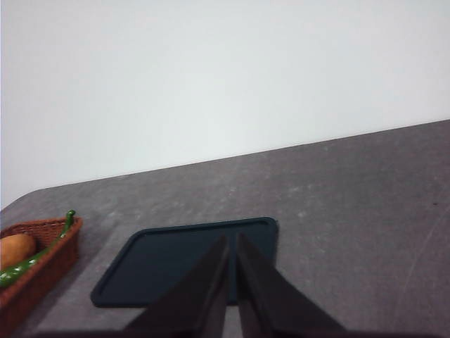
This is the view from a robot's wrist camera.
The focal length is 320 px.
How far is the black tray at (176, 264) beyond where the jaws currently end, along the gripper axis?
About 11.4 in along the axis.
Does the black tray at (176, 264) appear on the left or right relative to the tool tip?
My answer: left.
